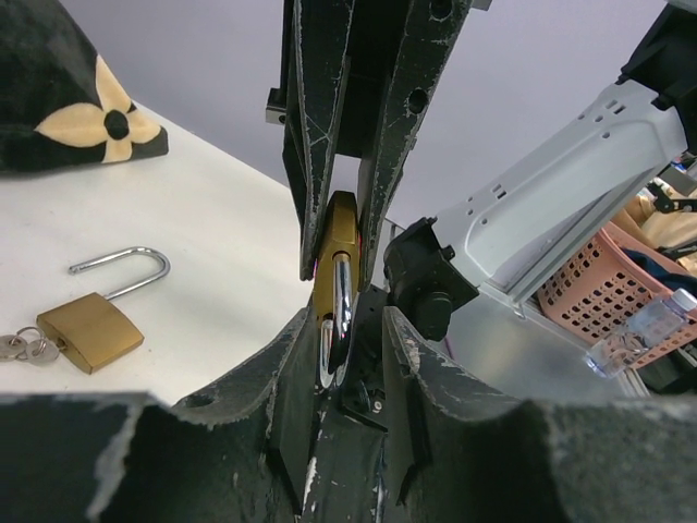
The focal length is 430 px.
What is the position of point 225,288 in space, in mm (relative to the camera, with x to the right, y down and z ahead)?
(-130, 28, 426)

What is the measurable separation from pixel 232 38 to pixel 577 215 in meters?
0.58

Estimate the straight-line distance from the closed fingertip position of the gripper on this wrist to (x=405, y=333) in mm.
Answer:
39

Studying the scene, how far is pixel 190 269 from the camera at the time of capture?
1.372ft

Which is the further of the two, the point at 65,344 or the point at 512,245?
the point at 512,245

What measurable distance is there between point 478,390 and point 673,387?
3.14 meters

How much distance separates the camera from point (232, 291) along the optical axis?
0.43m

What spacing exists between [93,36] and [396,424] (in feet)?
2.51

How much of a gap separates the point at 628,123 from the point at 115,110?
1.579 ft

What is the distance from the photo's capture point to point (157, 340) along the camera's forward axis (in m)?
0.34

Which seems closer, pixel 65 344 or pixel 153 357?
pixel 65 344

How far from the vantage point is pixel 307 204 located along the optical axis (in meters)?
0.17

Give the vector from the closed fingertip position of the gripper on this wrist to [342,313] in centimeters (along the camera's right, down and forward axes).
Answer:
(-0.2, -0.2, -1.0)

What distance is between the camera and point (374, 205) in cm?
17.2

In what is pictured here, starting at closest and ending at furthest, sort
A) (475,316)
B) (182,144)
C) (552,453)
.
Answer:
(552,453) → (182,144) → (475,316)

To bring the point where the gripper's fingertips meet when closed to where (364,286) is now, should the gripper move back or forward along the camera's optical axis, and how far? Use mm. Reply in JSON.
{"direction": "forward", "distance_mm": 34}

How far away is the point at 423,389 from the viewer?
0.08m

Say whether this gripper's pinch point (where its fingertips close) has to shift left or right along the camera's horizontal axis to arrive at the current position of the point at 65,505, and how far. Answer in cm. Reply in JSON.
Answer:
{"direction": "left", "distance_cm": 1.8}

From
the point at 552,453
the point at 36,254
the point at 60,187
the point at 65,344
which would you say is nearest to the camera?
the point at 552,453

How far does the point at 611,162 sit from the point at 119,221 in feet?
1.44

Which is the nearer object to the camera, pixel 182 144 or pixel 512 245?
pixel 512 245

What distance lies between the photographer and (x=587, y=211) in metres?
0.64

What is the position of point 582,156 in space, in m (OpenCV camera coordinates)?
(0.172, -0.079, 0.319)

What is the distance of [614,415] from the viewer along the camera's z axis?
0.03m

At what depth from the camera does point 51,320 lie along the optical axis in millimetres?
295

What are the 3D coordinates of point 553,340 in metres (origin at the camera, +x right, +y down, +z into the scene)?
(0.331, 0.133, 0.705)

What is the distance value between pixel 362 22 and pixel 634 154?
10.11 inches
